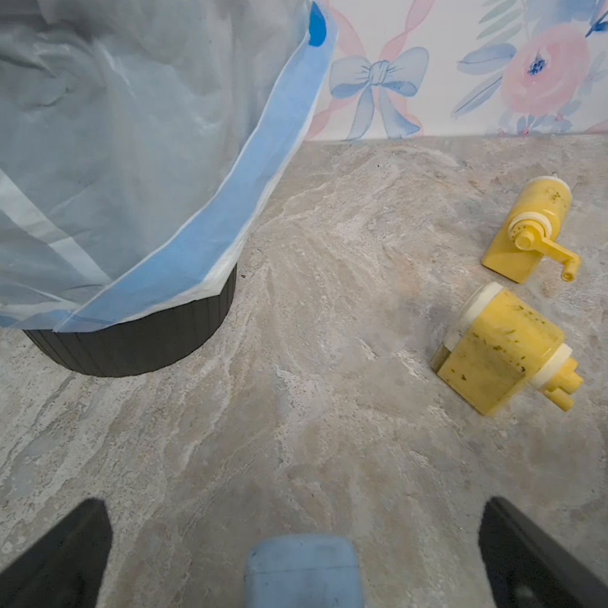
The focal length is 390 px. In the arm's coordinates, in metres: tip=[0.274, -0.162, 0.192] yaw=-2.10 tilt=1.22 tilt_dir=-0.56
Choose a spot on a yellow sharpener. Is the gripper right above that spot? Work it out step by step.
Yellow sharpener: at (503, 349)
Going straight down, the gripper lands at: (276, 585)
Gap right in the picture ≈ 0.154 m
Gap up in the picture ≈ 0.128 m
Picture right, in the arm's axes = (cos(yaw), sin(yaw)) = (cos(-2.10), sin(-2.10)) = (-0.505, -0.863)
Picture up, in the arm's axes = (-sin(yaw), cos(yaw)) = (0.863, -0.505)
Move = gap right · picture right + gap up · picture up = 0.154 · (-0.505, -0.863) + 0.128 · (0.863, -0.505) = (0.033, -0.198) m
Goal = tip + move = (0.274, -0.162) + (0.033, -0.198) = (0.307, -0.360) m
Length of the move = √(0.033² + (-0.198)²) = 0.201 m
Lined up (within 0.02 m)? 0.201 ≥ 0.02, so no
